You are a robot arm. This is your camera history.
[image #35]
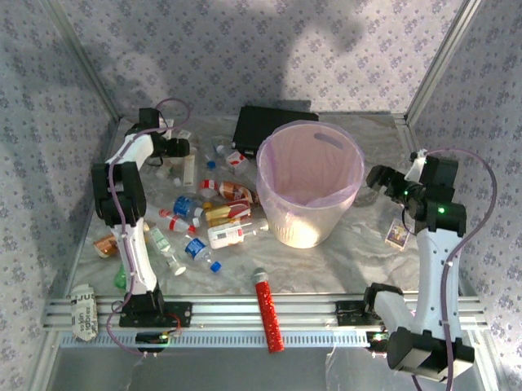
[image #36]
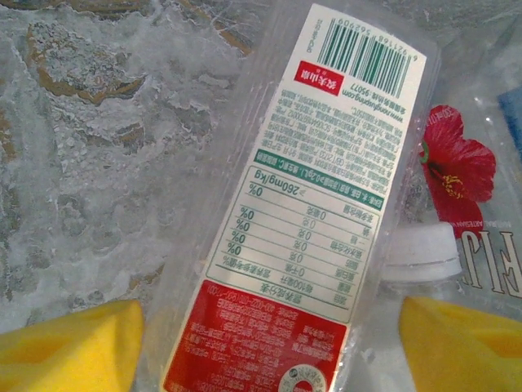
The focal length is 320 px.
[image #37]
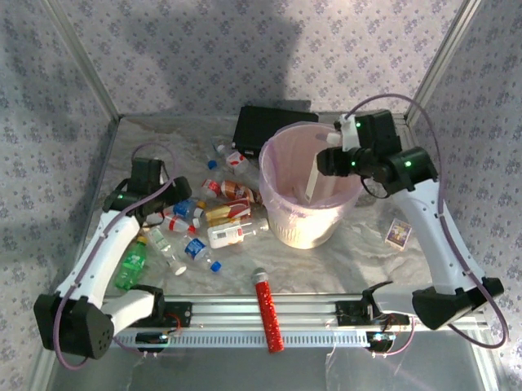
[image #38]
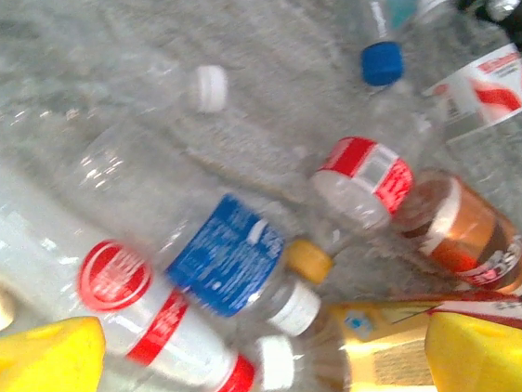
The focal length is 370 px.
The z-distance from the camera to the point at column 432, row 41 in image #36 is 157 millimetres.
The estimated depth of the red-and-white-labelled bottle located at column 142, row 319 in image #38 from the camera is 197 millimetres.
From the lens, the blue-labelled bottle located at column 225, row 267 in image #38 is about 196 millimetres away.
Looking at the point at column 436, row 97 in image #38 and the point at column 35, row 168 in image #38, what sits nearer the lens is the point at column 35, row 168 in image #38.
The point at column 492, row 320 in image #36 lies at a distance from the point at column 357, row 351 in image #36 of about 81 millimetres.
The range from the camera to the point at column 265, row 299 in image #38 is 220 millimetres.
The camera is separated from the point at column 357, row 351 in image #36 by 142 millimetres.
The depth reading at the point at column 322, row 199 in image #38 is 253 millimetres.
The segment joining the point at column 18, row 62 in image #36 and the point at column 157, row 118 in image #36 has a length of 63 millimetres.
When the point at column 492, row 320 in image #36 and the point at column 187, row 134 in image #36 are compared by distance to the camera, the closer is the point at column 492, row 320 in image #36.
